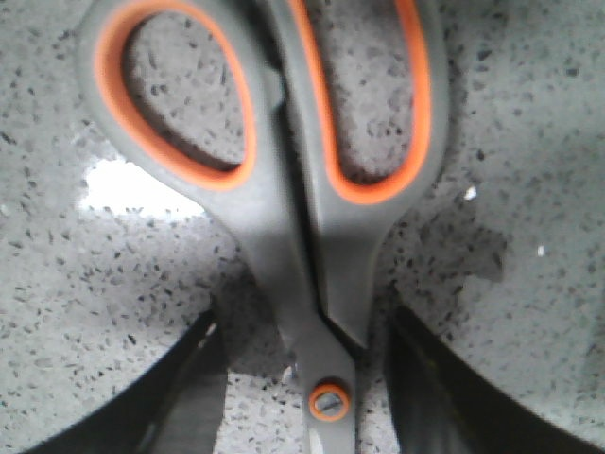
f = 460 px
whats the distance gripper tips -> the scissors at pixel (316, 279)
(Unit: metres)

0.017

